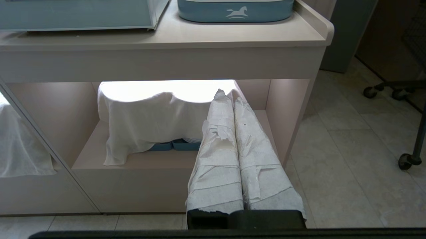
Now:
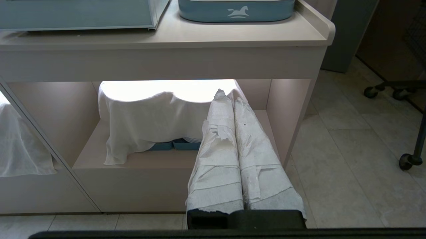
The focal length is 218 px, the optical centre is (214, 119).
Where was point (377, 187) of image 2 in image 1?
[377, 187]
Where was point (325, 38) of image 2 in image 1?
[324, 38]
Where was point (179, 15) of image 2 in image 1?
[178, 15]
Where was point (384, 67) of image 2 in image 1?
[383, 68]
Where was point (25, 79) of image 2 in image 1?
[25, 80]
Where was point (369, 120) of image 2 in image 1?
[368, 121]
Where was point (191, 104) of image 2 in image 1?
[191, 104]
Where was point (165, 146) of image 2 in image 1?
[165, 146]
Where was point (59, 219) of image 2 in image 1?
[58, 220]
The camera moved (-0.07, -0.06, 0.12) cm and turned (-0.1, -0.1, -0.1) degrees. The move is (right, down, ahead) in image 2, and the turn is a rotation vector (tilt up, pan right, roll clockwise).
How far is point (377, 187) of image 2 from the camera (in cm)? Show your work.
In image 1: (377, 187)
Lens distortion: small
Without the rotation = (377, 187) rotated by (0.1, 0.1, 0.1) degrees = (377, 187)
Parallax in x = 377 - 377 = 0 px, too small to triangulate
Estimated depth: about 122.0 cm
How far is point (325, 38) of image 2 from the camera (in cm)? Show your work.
In image 1: (324, 38)
Lens distortion: small
Without the rotation = (324, 38) rotated by (0.1, 0.1, 0.1) degrees = (325, 38)
Parallax in x = 325 - 325 = 0 px, too small to triangulate
Estimated depth: about 50.5 cm
